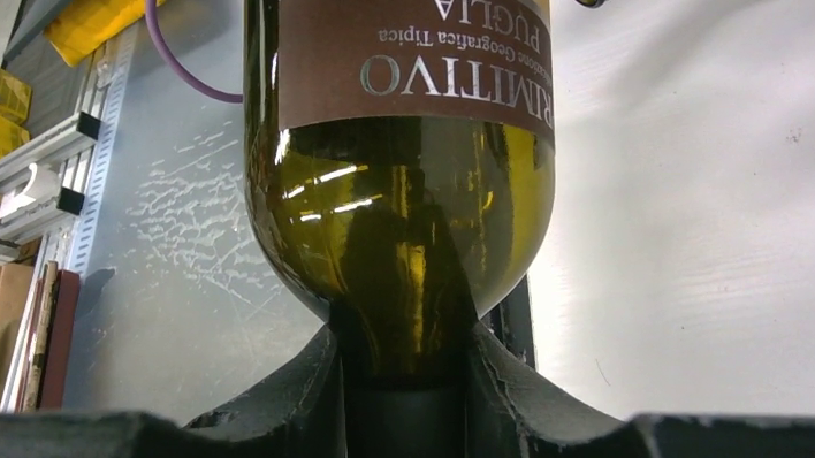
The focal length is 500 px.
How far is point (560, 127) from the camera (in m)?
0.317
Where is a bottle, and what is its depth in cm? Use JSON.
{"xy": [397, 85], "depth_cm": 9.3}
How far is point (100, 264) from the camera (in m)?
0.538
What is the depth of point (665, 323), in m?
0.254
